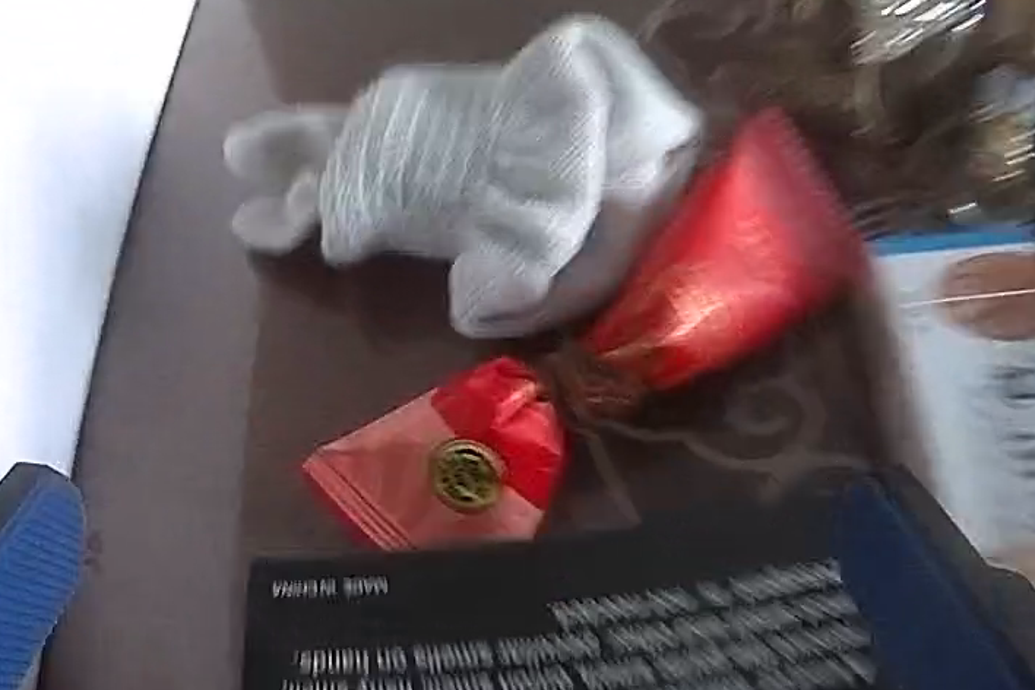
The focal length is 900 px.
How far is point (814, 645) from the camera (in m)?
0.113
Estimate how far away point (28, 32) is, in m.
0.196
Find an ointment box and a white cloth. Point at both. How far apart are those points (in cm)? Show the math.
Ointment box: pixel (1002, 411), depth: about 13.9 cm
White cloth: pixel (531, 173), depth: about 19.0 cm
Gap across the image: about 9.5 cm
Depth gap = 19.0 - 13.9 = 5.1 cm
Total distance = sqrt(gap across the image^2 + depth gap^2) = sqrt(9.5^2 + 5.1^2) = 10.8 cm
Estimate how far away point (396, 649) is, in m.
0.126
